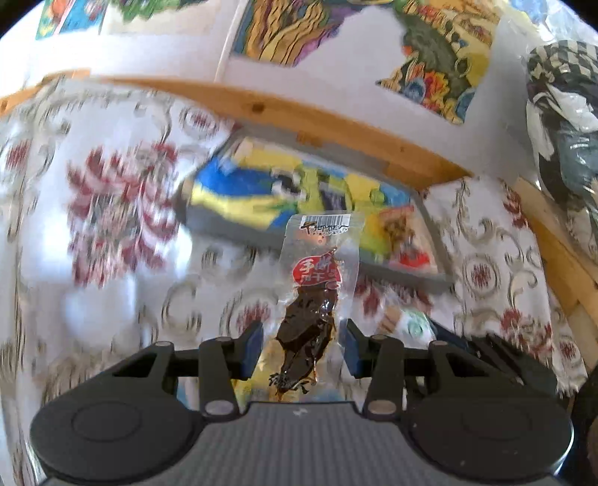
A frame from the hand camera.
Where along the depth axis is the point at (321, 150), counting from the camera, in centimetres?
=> 49.2
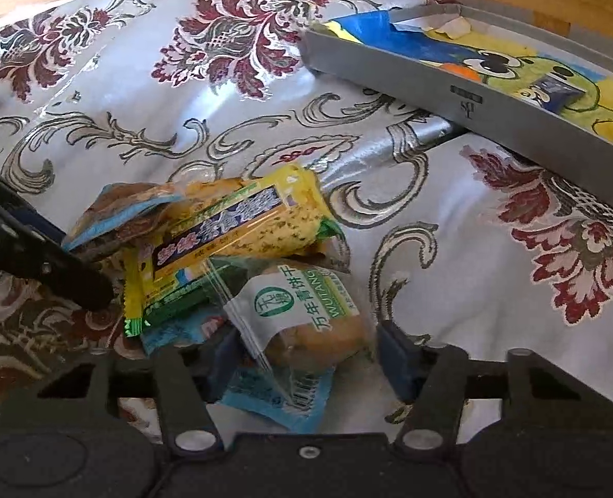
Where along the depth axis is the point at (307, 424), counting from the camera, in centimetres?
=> 14.5
